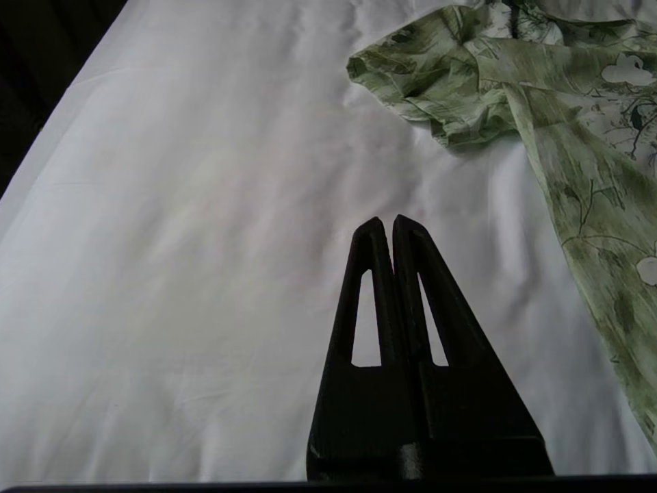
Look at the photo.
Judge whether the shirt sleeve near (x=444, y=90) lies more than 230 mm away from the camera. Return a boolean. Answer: True
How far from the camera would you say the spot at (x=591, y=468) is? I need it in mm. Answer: 258 mm.
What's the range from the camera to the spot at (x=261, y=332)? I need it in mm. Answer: 309 mm.
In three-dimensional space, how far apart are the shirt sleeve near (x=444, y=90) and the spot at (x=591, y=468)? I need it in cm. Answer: 35.0 cm.
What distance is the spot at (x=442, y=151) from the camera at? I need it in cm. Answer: 40.2 cm.
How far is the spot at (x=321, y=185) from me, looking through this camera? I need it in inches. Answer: 14.5 in.
